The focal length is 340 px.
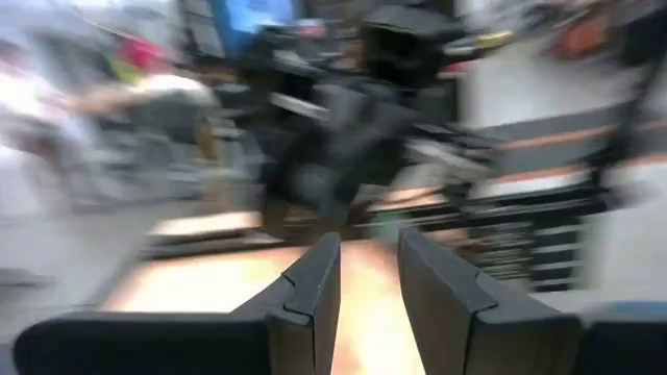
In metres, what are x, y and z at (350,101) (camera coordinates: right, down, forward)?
(0.011, -0.066, 0.249)

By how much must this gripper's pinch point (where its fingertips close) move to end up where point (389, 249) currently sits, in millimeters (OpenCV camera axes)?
(90, 92, 526)

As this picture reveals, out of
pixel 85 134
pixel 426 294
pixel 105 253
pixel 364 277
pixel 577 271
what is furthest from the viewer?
pixel 85 134

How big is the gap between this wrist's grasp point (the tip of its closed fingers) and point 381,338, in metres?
0.422

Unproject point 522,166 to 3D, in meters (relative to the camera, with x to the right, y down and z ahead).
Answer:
(1.186, -0.156, 2.132)

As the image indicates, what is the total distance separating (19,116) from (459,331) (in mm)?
3617

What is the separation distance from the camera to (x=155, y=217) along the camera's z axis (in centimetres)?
267.1

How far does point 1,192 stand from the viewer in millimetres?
3267

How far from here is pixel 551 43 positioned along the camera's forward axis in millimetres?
3902

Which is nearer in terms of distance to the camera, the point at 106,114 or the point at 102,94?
the point at 102,94

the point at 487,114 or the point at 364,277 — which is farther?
the point at 487,114

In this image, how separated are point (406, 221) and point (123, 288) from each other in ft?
1.995

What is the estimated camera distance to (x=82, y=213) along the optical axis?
3.053 m

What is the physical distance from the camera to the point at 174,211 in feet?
8.868

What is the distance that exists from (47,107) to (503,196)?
3.295 meters

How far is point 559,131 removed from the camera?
97.91 inches

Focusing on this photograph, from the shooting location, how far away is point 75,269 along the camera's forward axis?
7.241 feet

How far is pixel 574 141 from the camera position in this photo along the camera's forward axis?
229.8 cm

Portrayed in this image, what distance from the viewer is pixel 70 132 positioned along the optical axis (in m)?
2.866

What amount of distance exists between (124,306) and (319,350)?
72.8 centimetres

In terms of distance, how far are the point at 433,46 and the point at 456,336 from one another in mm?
223

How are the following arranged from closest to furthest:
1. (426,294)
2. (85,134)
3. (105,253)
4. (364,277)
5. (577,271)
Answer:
(426,294) → (364,277) → (577,271) → (105,253) → (85,134)

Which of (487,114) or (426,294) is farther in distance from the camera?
(487,114)

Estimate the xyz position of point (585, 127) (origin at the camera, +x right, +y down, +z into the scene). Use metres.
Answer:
(1.829, -0.463, 2.450)

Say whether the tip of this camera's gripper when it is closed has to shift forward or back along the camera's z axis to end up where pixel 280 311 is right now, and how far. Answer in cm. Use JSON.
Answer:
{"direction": "back", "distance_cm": 5.1}

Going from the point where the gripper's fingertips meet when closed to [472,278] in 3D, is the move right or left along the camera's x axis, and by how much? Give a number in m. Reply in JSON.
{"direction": "right", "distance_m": 0.019}

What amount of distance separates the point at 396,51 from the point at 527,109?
10.803 ft
